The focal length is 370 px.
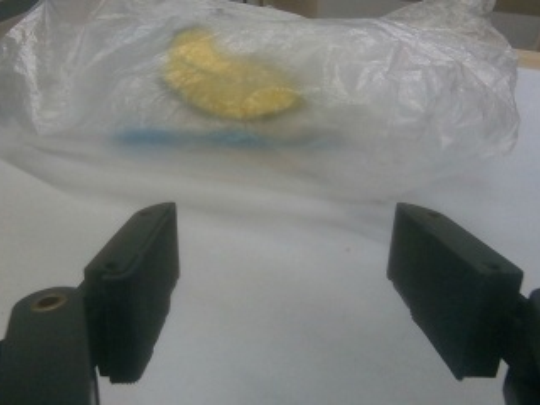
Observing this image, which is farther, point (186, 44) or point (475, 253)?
point (186, 44)

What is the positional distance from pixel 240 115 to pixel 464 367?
0.719ft

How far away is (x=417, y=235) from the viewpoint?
88 mm

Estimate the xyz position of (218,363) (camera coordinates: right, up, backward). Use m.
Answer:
(-0.025, -0.078, -0.176)

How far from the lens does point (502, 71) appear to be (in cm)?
24.2

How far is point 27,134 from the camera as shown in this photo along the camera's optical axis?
297 mm

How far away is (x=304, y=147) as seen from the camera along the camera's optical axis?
0.900ft

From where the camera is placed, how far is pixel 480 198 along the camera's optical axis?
0.245 m

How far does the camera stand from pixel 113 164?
28.2cm

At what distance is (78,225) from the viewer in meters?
0.241

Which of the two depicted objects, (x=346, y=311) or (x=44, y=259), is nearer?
(x=346, y=311)

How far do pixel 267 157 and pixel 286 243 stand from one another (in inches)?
3.19

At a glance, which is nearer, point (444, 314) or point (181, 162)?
point (444, 314)

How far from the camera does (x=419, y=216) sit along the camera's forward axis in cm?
9.1

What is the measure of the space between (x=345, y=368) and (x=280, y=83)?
0.182 metres

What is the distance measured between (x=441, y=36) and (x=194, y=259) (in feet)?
0.738

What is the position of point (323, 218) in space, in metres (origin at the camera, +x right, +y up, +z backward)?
(0.033, -0.010, -0.236)

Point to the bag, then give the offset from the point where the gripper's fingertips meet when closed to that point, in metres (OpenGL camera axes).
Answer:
(404, 93), offset (0.083, 0.077, -0.127)
